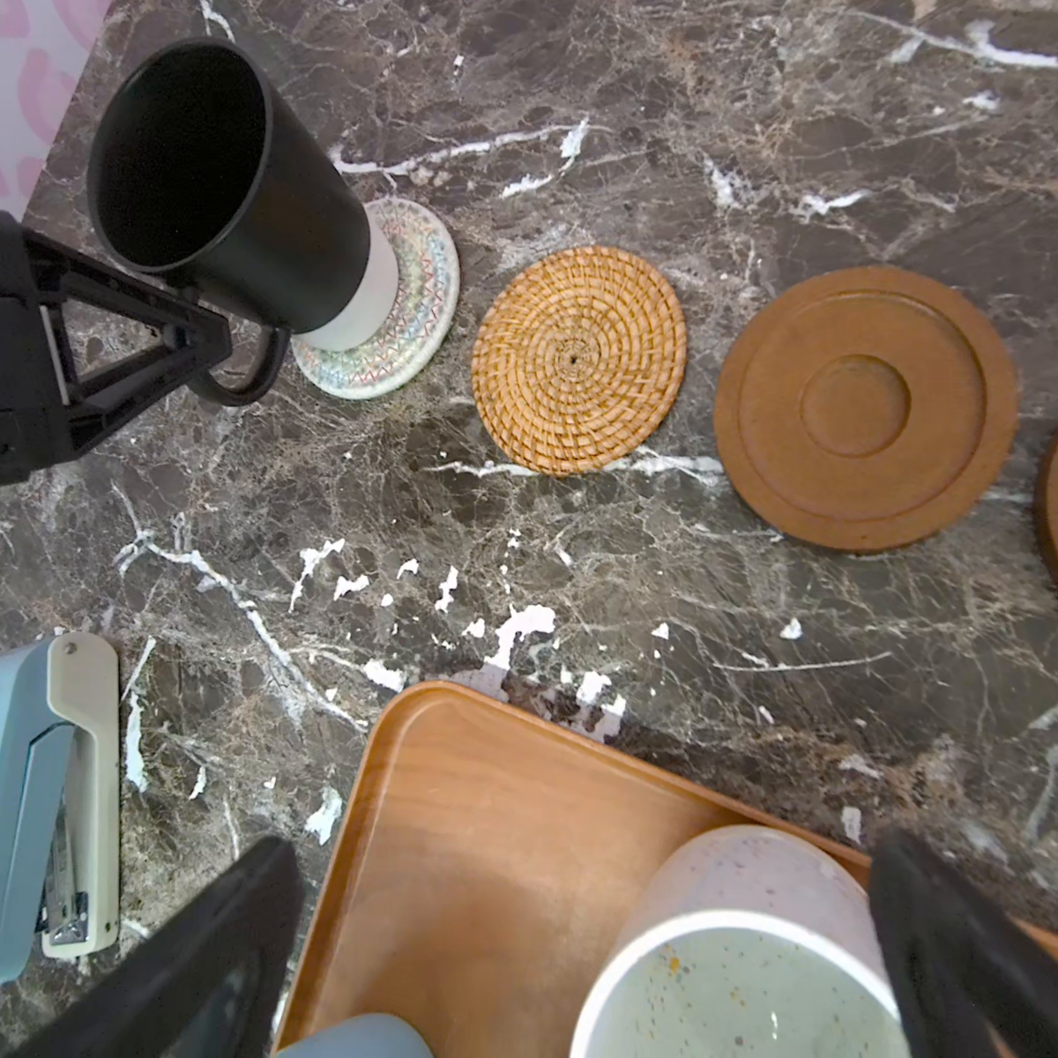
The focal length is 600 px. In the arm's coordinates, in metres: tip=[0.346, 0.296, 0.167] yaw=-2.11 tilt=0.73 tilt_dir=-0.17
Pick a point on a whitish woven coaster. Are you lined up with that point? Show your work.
Whitish woven coaster: pixel (421, 302)
Where the gripper would land if it went straight down: (695, 743)
Gap right in the picture ≈ -0.131 m
Gap up in the picture ≈ 0.201 m
Picture right, in the arm's axes = (cos(yaw), sin(yaw)) = (cos(-2.11), sin(-2.11)) = (-0.513, -0.858)
Picture up, in the arm's axes = (-sin(yaw), cos(yaw)) = (0.858, -0.513)
Move = gap right × picture right + gap up × picture up = -0.131 × (-0.513, -0.858) + 0.201 × (0.858, -0.513) = (0.240, 0.009) m
New position = tip + move = (0.346, 0.296) + (0.240, 0.009) = (0.586, 0.305) m
Length of the move = √(0.240² + 0.009²) = 0.240 m
Lined up (within 0.02 m)? 0.240 ≥ 0.02, so no
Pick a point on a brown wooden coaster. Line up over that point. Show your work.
Brown wooden coaster: pixel (865, 408)
Where the gripper would land if it went straight down: (695, 743)
Gap right in the picture ≈ 0.073 m
Gap up in the picture ≈ 0.122 m
Picture right, in the arm's axes = (cos(yaw), sin(yaw)) = (cos(-2.11), sin(-2.11)) = (-0.513, -0.858)
Picture up, in the arm's axes = (-sin(yaw), cos(yaw)) = (0.858, -0.513)
Move = gap right × picture right + gap up × picture up = 0.073 × (-0.513, -0.858) + 0.122 × (0.858, -0.513) = (0.067, -0.125) m
New position = tip + move = (0.346, 0.296) + (0.067, -0.125) = (0.413, 0.171) m
Length of the move = √(0.067² + (-0.125)²) = 0.142 m
Lined up to begin with (within 0.02 m)? 0.142 ≥ 0.02, so no
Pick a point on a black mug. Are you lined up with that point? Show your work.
Black mug: pixel (226, 183)
Where the gripper would land if it went straight down: (695, 743)
Gap right in the picture ≈ -0.200 m
Gap up in the picture ≈ 0.237 m
Picture right, in the arm's axes = (cos(yaw), sin(yaw)) = (cos(-2.11), sin(-2.11)) = (-0.513, -0.858)
Picture up, in the arm's axes = (-sin(yaw), cos(yaw)) = (0.858, -0.513)
Move = gap right × picture right + gap up × picture up = -0.200 × (-0.513, -0.858) + 0.237 × (0.858, -0.513) = (0.306, 0.050) m
New position = tip + move = (0.346, 0.296) + (0.306, 0.050) = (0.652, 0.346) m
Length of the move = √(0.306² + 0.050²) = 0.310 m
Lined up (within 0.02 m)? 0.310 ≥ 0.02, so no
